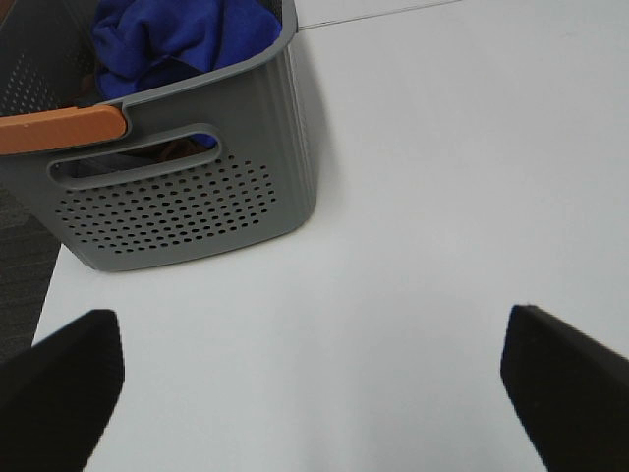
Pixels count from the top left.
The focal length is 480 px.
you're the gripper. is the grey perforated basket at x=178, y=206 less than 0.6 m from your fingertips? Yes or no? Yes.
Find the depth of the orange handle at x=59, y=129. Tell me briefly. That's 0.300 m.
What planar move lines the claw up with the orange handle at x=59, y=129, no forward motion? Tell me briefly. Approximately 0.153 m to the left and 0.015 m up.
